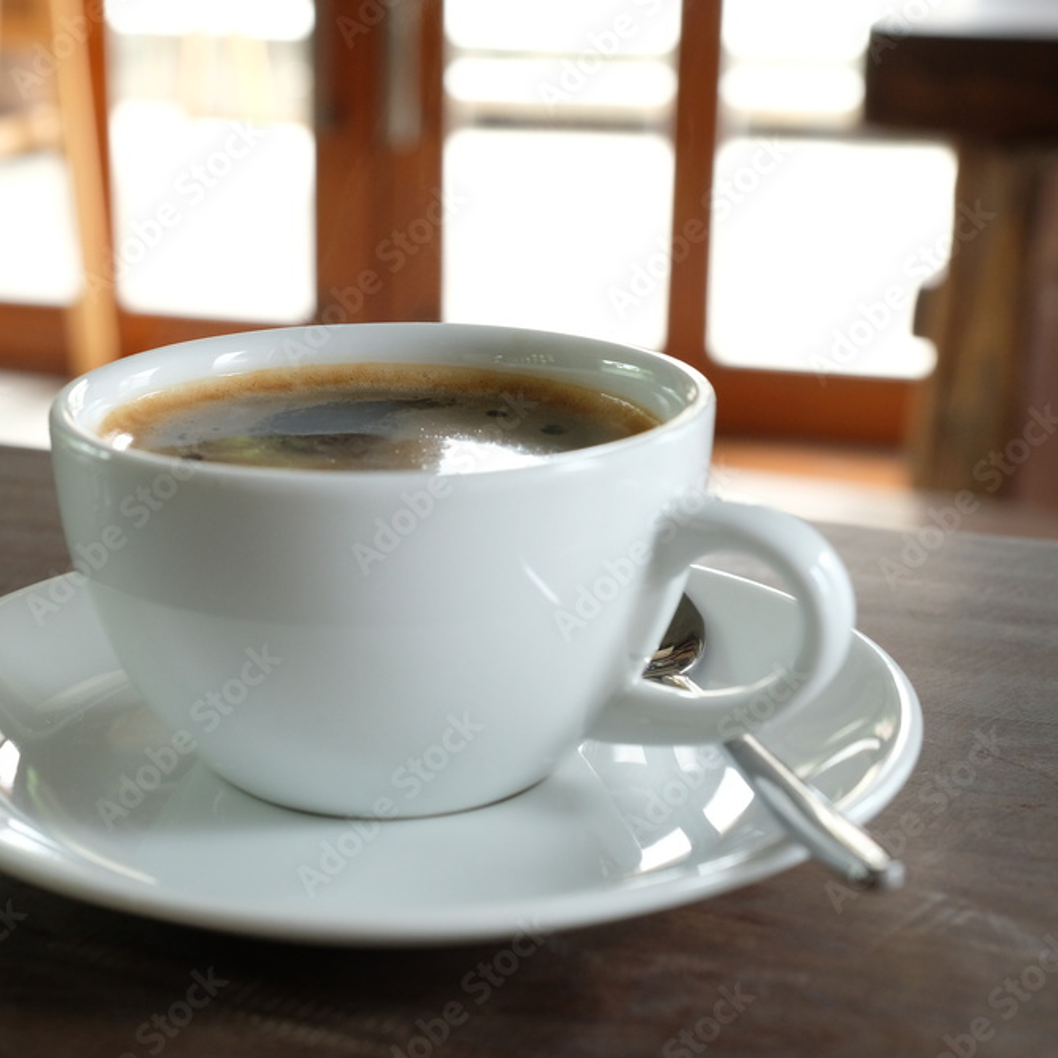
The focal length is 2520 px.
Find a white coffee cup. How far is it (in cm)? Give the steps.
Pixel: (419, 584)
Edge pixels: (76, 565), (851, 603)
Span in pixels = sqrt((851 - 76)^2 + (603 - 565)^2) = 776 px
True span ≈ 11.1 cm
Distance from the camera = focal length * true span / span in pixels = 2520 * 11.1 / 776 = 36.0 cm
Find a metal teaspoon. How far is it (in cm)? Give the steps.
Pixel: (779, 776)
Edge pixels: (665, 636), (877, 887)
Span in pixels = sqrt((877 - 665)^2 + (887 - 636)^2) = 329 px
True span ≈ 4.4 cm
Distance from the camera = focal length * true span / span in pixels = 2520 * 4.4 / 329 = 33.7 cm
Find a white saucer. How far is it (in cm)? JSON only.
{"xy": [273, 871], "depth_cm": 35.3}
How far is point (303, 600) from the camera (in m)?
0.351
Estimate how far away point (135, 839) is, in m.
0.361
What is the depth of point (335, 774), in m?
0.366
